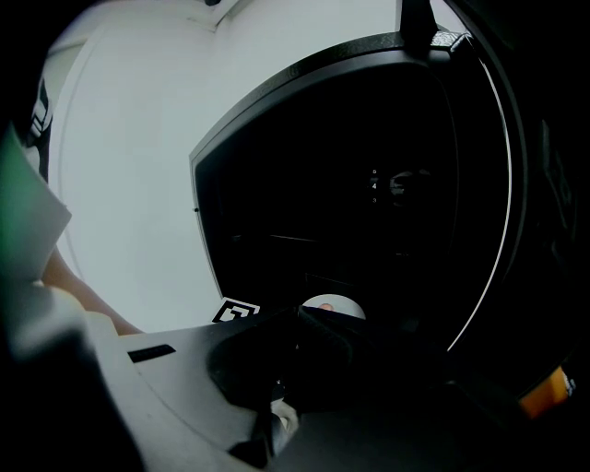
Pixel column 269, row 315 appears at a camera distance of 9 centimeters.
